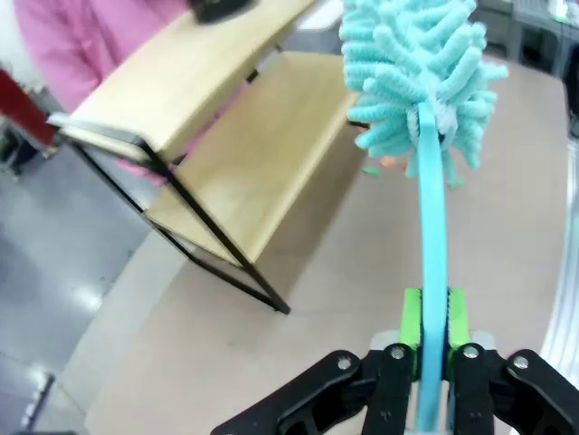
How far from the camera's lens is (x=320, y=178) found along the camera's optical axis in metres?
0.597

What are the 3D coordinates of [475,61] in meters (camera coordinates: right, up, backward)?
(0.086, 0.083, -0.125)

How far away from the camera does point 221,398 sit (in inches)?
15.60

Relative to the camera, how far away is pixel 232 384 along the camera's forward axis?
16.04 inches

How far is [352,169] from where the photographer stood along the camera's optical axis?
1.987ft

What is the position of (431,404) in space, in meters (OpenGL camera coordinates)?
(0.054, -0.068, -0.111)

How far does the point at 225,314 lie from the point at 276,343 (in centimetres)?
8.8

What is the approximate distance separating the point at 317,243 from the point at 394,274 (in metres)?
0.133

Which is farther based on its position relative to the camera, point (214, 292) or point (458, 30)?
point (214, 292)

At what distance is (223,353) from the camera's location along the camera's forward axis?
1.418 feet

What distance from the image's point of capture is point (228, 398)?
0.397 meters

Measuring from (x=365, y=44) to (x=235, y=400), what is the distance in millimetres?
420

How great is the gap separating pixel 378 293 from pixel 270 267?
170 mm

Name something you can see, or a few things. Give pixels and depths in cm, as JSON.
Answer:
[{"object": "flat teal duster handle", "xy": [432, 227], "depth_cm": 12.8}]

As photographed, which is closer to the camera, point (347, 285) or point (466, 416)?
point (466, 416)

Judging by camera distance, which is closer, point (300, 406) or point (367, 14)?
point (300, 406)

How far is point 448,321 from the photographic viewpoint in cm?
12.1

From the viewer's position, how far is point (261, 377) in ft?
1.349
